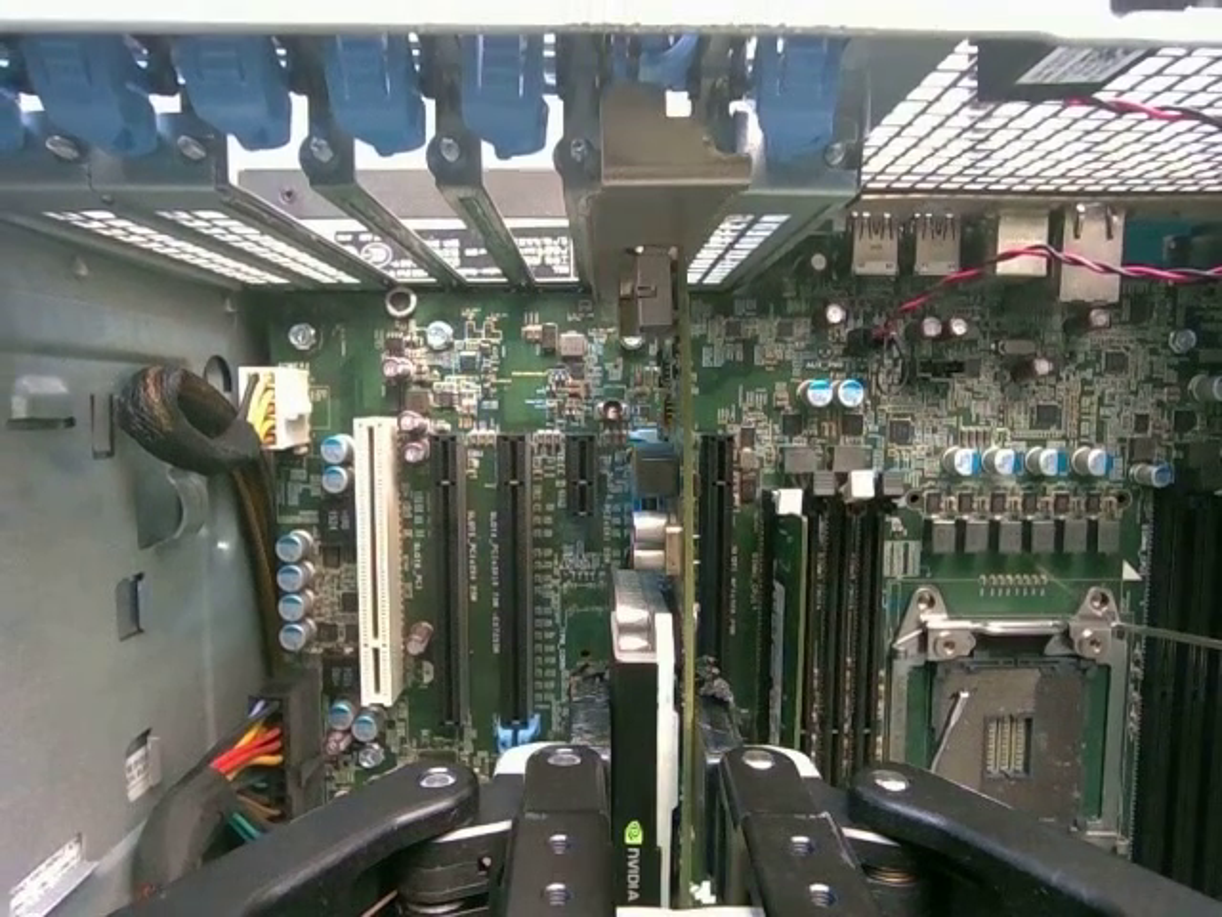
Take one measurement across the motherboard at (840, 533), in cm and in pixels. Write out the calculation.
Real size ≈ 27.4 cm
Opposite edges: (278, 491), (1149, 557)
Apparent size = sqrt((1149 - 278)^2 + (557 - 491)^2) = 873 px
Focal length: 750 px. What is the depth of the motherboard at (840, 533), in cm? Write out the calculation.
Depth = focal length * real size / apparent size = 750 * 27.4 / 873 = 23.5 cm
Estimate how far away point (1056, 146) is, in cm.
15.7
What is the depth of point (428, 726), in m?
0.238
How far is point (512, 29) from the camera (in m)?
0.079
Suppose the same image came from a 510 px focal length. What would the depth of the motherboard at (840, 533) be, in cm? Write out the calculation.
Depth = focal length * real size / apparent size = 510 * 27.4 / 873 = 16.0 cm
